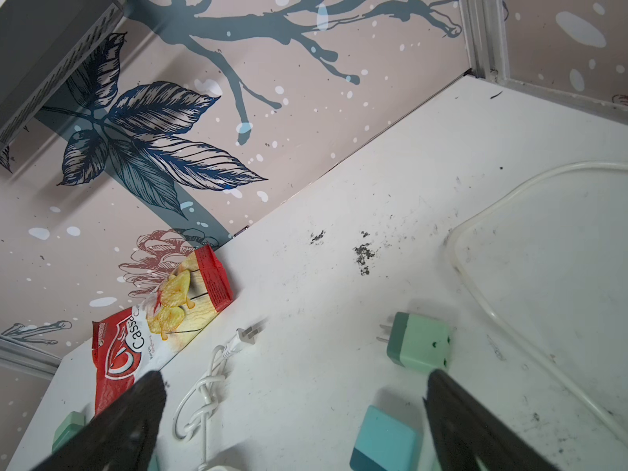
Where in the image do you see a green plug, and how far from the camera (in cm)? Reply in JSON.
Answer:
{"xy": [418, 342], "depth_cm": 23.4}

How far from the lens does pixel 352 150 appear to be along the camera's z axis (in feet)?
1.76

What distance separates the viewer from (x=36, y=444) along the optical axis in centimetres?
49.3

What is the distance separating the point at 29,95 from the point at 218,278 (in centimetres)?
32.1

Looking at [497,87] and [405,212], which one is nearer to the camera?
[405,212]

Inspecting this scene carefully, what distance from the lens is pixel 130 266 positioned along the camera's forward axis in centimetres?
58.2

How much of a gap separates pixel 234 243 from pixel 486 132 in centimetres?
45.2

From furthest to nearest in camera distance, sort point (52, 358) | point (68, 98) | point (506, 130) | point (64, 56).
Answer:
point (52, 358), point (68, 98), point (506, 130), point (64, 56)

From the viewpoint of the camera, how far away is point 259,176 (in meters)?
0.53

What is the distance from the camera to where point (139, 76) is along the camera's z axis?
394 mm

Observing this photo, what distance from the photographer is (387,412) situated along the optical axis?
239mm

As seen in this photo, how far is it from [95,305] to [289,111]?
64.0 cm

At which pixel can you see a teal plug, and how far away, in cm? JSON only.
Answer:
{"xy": [385, 442], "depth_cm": 20.5}

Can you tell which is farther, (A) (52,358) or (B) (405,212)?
(A) (52,358)

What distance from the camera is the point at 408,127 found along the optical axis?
1.514 feet

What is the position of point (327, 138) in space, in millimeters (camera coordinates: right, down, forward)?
(24, -177, 513)

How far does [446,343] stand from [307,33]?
43.9cm

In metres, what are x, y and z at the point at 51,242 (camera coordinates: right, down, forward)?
(-0.546, 0.013, 0.509)

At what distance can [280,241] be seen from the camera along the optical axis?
18.28 inches
